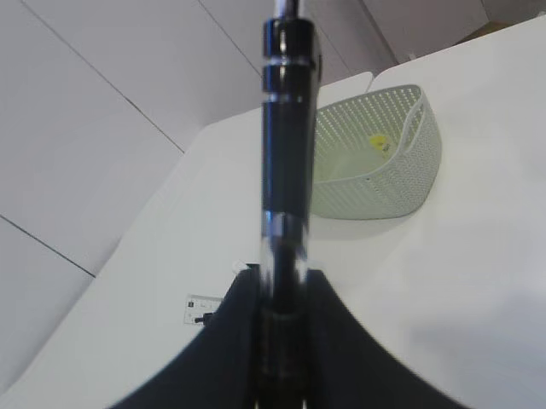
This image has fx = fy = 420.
[request] I want to know how far the surface at (391,141) is from the camera. Give it in cm. Leave out the unit.
[reply] 57.2
[request] How much distance lies between the surface at (135,368) and the surface at (391,141), point to point? Give it in cm. Leave out the unit.
[reply] 50.3
[request] hey which is further back, the surface at (135,368) or the surface at (7,284)
[reply] surface at (7,284)
[request] Let me know the depth of the surface at (110,377). Give it in cm. Leave out the unit.
[reply] 66.2
[request] Report the depth value at the surface at (9,365). Give it in cm. Leave out the unit.
[reply] 86.5
